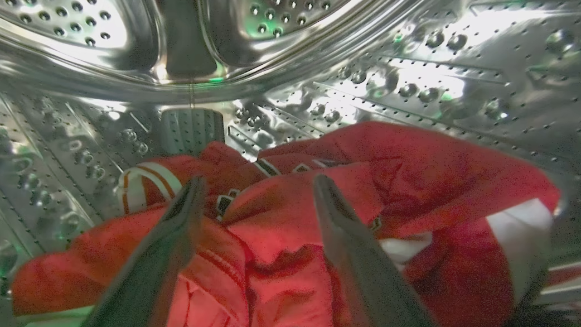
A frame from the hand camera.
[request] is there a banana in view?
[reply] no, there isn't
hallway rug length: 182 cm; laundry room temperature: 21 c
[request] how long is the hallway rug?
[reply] 182 cm
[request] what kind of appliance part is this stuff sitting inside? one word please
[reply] drum
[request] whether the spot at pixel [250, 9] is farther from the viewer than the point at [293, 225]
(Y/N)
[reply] Y
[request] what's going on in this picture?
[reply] a gripper is reaching toward a pile of red and white fabric inside a shiny metal washer or dryer drum.
